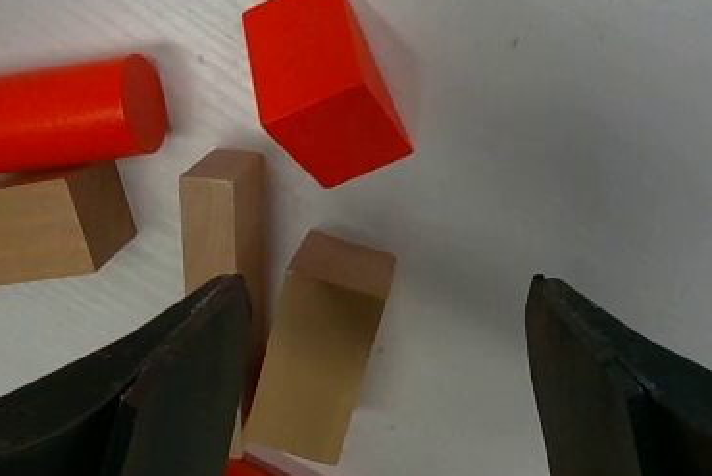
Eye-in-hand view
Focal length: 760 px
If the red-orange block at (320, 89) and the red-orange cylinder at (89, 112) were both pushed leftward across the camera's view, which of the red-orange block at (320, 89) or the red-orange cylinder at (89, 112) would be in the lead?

The red-orange cylinder.

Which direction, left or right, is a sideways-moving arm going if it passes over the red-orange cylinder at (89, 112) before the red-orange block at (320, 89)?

Right.

